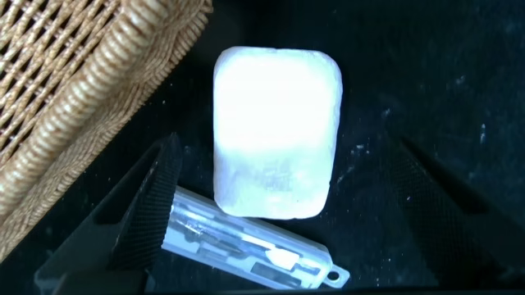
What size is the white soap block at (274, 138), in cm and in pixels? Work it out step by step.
True span ~ 8.3 cm
Edge pixels: (271, 218), (279, 49)
Span in pixels = sqrt((279 - 271)**2 + (218 - 49)**2) = 169 px
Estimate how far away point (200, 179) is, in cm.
15.3
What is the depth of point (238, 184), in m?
0.131
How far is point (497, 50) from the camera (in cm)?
13.2
